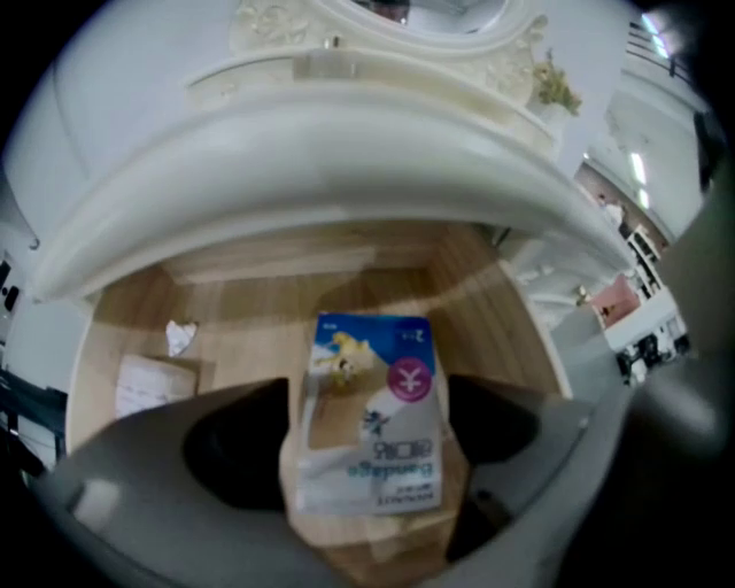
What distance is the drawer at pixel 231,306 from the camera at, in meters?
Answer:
0.132 metres
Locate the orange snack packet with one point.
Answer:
Not found
